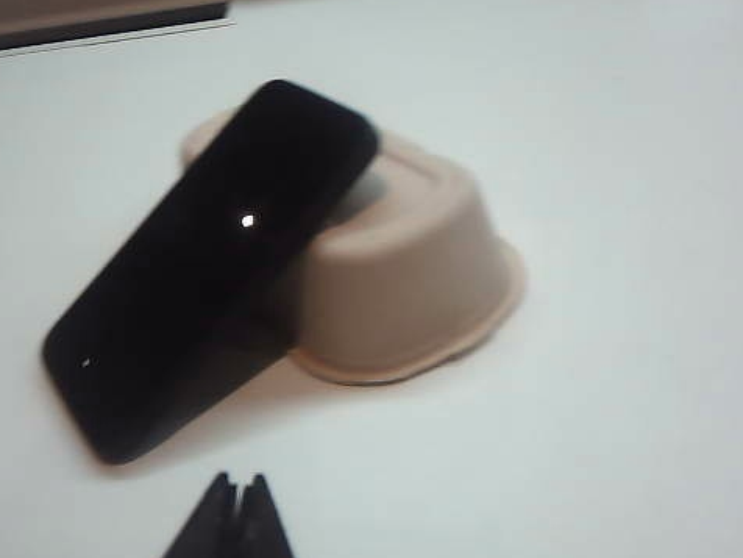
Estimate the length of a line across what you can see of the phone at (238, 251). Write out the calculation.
Actual size ≈ 16.4 cm
Edge pixels: (84, 433), (357, 113)
Apparent size = sqrt((357 - 84)^2 + (433 - 113)^2) = 421 px
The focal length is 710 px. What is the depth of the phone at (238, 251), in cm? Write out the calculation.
Depth = focal length * actual size / apparent size = 710 * 16.4 / 421 = 27.7 cm
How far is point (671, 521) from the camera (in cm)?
21.6
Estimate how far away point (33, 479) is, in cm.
26.8
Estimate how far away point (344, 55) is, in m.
0.538
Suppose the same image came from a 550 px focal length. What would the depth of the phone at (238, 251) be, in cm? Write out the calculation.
Depth = focal length * actual size / apparent size = 550 * 16.4 / 421 = 21.4 cm
